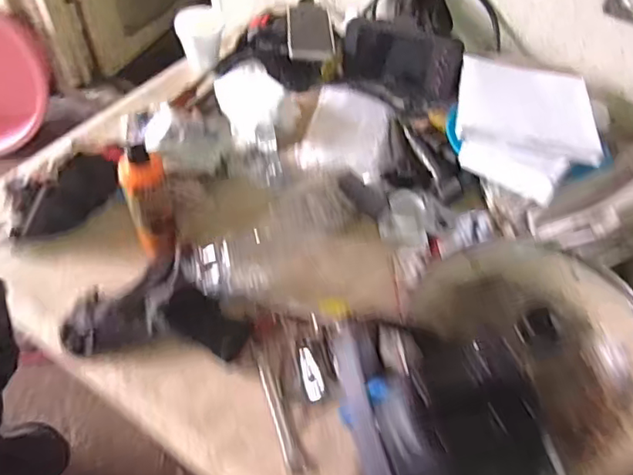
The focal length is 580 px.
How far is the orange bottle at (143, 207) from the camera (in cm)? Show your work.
Edge pixels: (135, 144), (162, 256)
Physical span: about 14.3 cm
Span in pixels = sqrt((162 - 135)^2 + (256 - 144)^2) = 115 px
Distance = focal length * physical span / span in pixels = 580 * 14.3 / 115 = 72.1 cm
